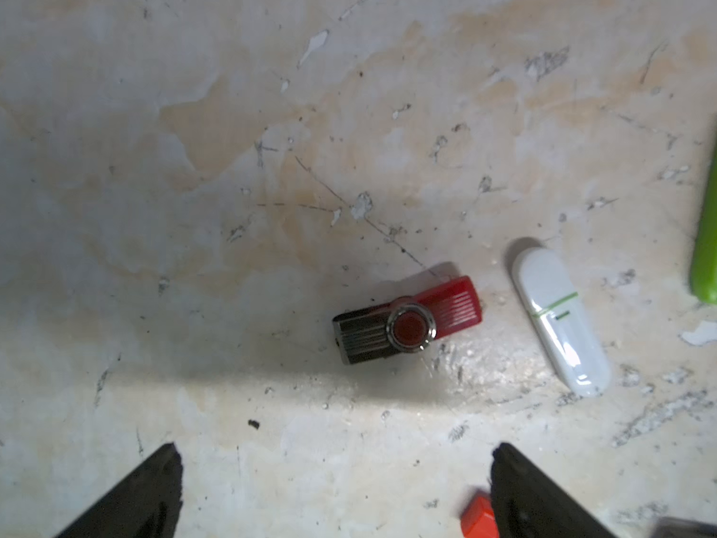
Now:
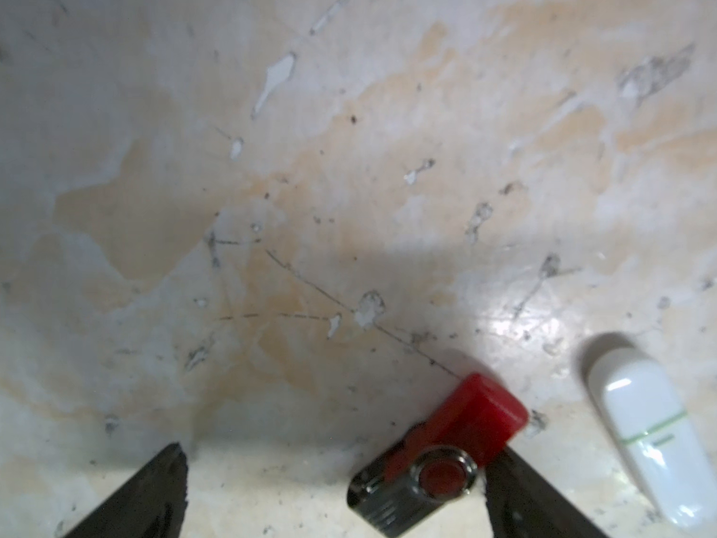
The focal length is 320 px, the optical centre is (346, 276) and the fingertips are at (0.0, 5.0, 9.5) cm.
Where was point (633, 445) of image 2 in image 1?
[541, 318]
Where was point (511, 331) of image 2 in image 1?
[459, 231]
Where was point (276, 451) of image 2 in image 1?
[284, 318]
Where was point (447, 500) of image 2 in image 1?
[408, 348]
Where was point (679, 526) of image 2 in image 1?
[584, 404]
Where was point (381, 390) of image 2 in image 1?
[366, 271]
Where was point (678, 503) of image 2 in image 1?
[577, 373]
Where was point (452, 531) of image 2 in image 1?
[413, 400]
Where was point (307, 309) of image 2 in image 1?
[319, 202]
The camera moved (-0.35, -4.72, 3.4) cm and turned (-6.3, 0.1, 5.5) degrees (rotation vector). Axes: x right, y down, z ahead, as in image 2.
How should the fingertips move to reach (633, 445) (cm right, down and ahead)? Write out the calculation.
Same point in image 1: (541, 318)
Lens distortion: small
With the camera's turn undone = (541, 318) rotated by (6.3, -0.1, -5.5) degrees = (541, 264)
Shift in y = 264 − 445 = -181 px
Pixels from centre = 264 − 276 = -12 px
Depth = (focal length × move down − pixels from centre × move ahead) / shift = (320 × (-4.72) − (-12) × 3.4) / (-181) = (-1510.4 − (-40.8)) / (-181) = -1469.6 / (-181) = 8.1 cm
Right of the camera ≈ 7.3 cm
Down from the camera ≈ 4.0 cm
From the fingertips = (right, down, depth) − fingertips = (7.3, 4.0, 8.1) − (0.0, 5.0, 9.5) = (7.3, -1.0, -1.4) cm
Between the fingers? no
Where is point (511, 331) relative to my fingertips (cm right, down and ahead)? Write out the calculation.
Same point in image 1: (459, 231)
Lens distortion: small
With the camera's turn undone = (459, 231) rotated by (6.3, -0.1, -5.5) degrees = (454, 184)
Shift in y = 184 − 331 = -147 px
Pixels from centre = 184 − 276 = -92 px
Depth = (focal length × move down − pixels from centre × move ahead) / shift = (320 × (-4.72) − (-92) × 3.4) / (-147) = (-1510.4 − (-312.8)) / (-147) = -1197.6 / (-147) = 8.1 cm
Right of the camera = (x − centre x) × depth / focal length = (511 − 346) × 8.1 / 320 = 4.2 cm
Down from the camera = (y − centre y) × depth / focal length = (331 − 276) × 8.1 / 320 = 1.4 cm
From the fingertips = (right, down, depth) − fingertips = (4.2, 1.4, 8.1) − (0.0, 5.0, 9.5) = (4.2, -3.6, -1.4) cm
Between the fingers? no
